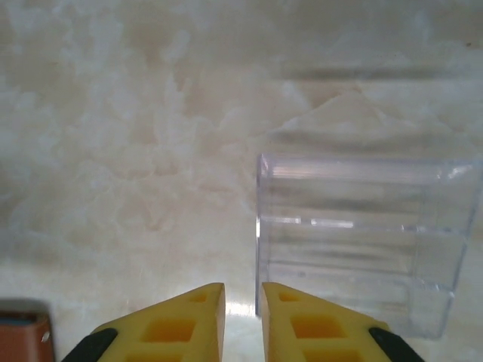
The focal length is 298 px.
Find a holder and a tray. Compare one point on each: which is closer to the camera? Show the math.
Holder: at (23, 339), depth ≈ 24.6 cm
Tray: at (362, 241), depth ≈ 20.5 cm
Depths: 20.5 < 24.6
Closer: tray
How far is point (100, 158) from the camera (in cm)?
23.1
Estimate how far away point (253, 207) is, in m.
0.21
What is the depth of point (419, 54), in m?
0.18
